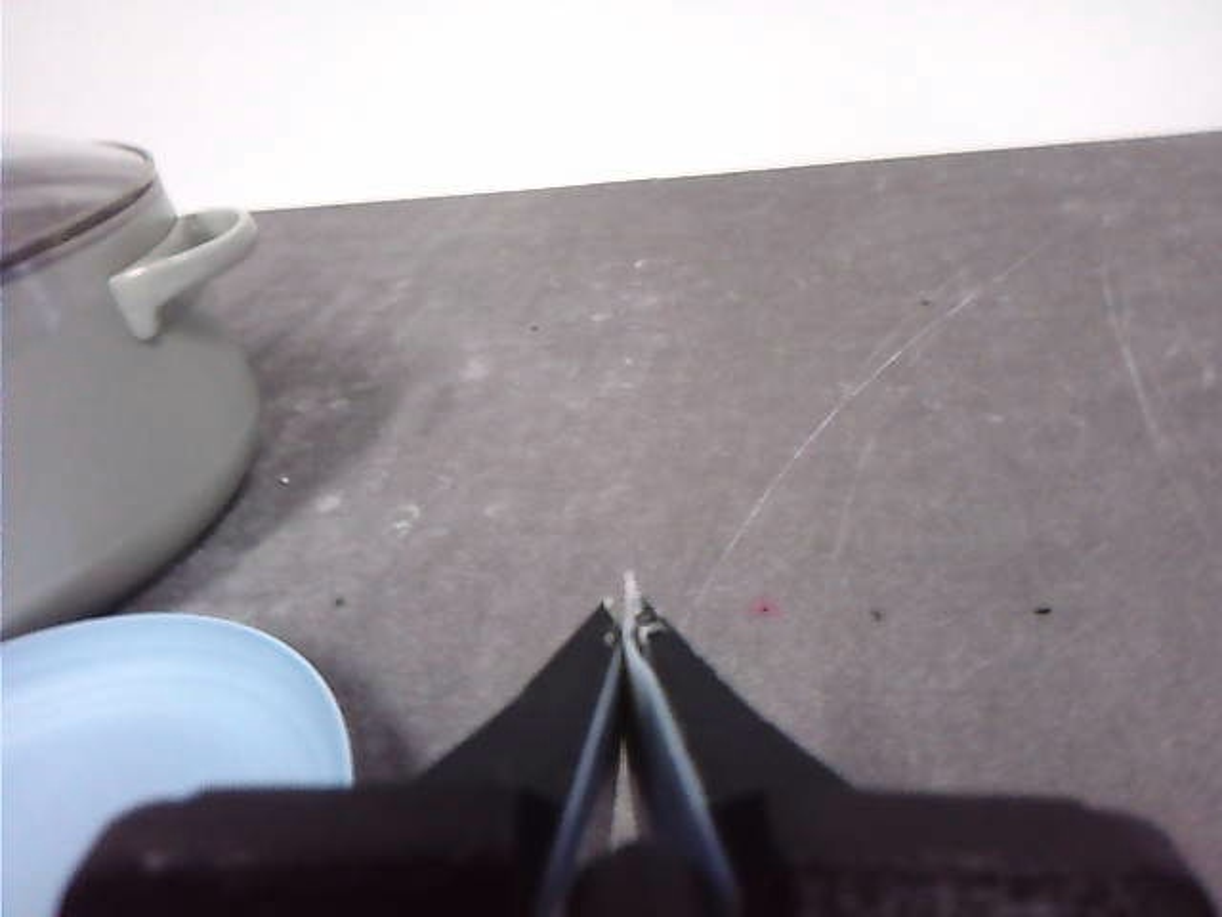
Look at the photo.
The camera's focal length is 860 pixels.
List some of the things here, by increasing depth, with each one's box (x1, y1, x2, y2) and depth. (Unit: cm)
- light blue plate: [0, 613, 351, 917]; 28.2 cm
- gray pot: [0, 139, 258, 636]; 30.8 cm

